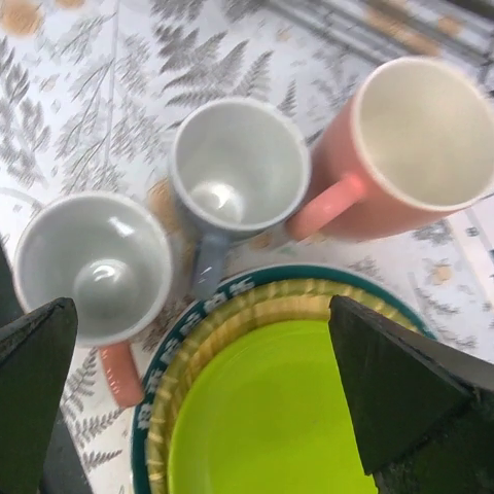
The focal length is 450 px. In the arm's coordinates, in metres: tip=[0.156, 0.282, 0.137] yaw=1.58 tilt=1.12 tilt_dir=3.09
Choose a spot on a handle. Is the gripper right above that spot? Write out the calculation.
Handle: pixel (346, 190)
Spot straight below the gripper: (179, 329)
Error right in the picture ≈ 0.077 m
Error up in the picture ≈ 0.063 m
Picture right, in the arm's axes = (cos(yaw), sin(yaw)) = (cos(1.58), sin(1.58)) = (-0.009, 1.000)
Picture up, in the arm's axes = (-sin(yaw), cos(yaw)) = (-1.000, -0.009)
Move = error right × picture right + error up × picture up = 0.077 × (-0.009, 1.000) + 0.063 × (-1.000, -0.009) = (-0.064, 0.076) m
New position = tip + move = (0.156, 0.282) + (-0.064, 0.076) = (0.092, 0.358) m
Distance to move = √((-0.064)² + 0.076²) = 0.099 m
Lined up (within 0.02 m)? 0.099 ≥ 0.02, so no
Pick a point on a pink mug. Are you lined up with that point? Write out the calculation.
Pink mug: pixel (410, 148)
Spot straight below the gripper: (179, 329)
Error right in the picture ≈ 0.133 m
Error up in the picture ≈ 0.104 m
Picture right, in the arm's axes = (cos(yaw), sin(yaw)) = (cos(1.58), sin(1.58)) = (-0.009, 1.000)
Picture up, in the arm's axes = (-sin(yaw), cos(yaw)) = (-1.000, -0.009)
Move = error right × picture right + error up × picture up = 0.133 × (-0.009, 1.000) + 0.104 × (-1.000, -0.009) = (-0.105, 0.132) m
New position = tip + move = (0.156, 0.282) + (-0.105, 0.132) = (0.051, 0.414) m
Distance to move = √((-0.105)² + 0.132²) = 0.169 m
Lined up (within 0.02 m)? 0.169 ≥ 0.02, so no
